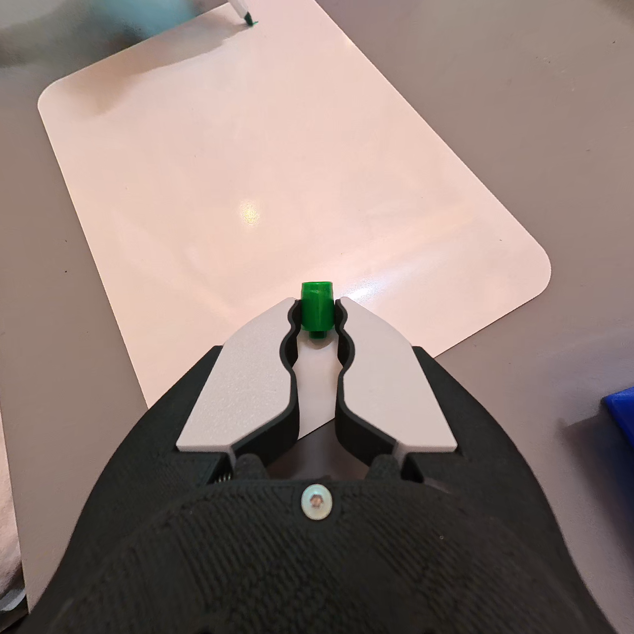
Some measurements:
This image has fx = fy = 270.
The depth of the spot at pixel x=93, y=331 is 15.6 cm.
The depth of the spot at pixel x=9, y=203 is 18.4 cm.
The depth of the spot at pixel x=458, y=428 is 6.8 cm.
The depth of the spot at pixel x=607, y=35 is 18.8 cm.
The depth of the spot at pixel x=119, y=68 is 21.0 cm.
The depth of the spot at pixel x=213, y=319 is 15.2 cm.
